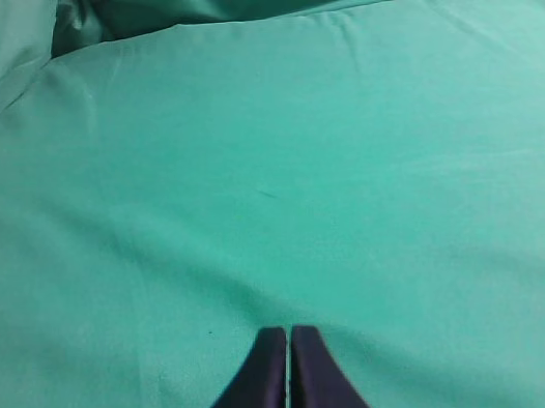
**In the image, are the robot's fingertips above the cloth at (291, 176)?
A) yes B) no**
B) no

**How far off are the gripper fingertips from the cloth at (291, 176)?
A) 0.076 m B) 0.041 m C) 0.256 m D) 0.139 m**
C) 0.256 m

